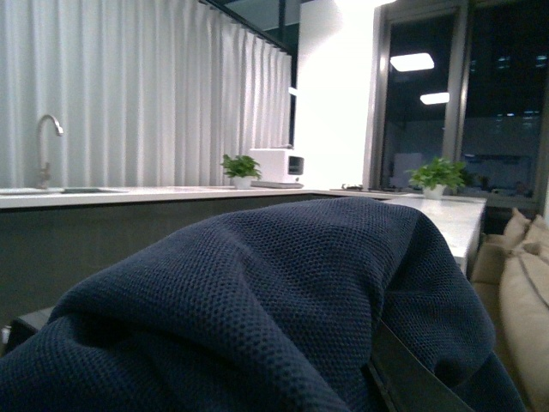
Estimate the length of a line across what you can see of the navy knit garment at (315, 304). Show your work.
Actual span ≈ 11.3 cm
Endpoints: (57, 304), (481, 304)
Span in the image = 481 - 57 = 424 px
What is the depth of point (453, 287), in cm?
9.8
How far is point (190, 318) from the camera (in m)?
0.061
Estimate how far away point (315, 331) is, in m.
0.067
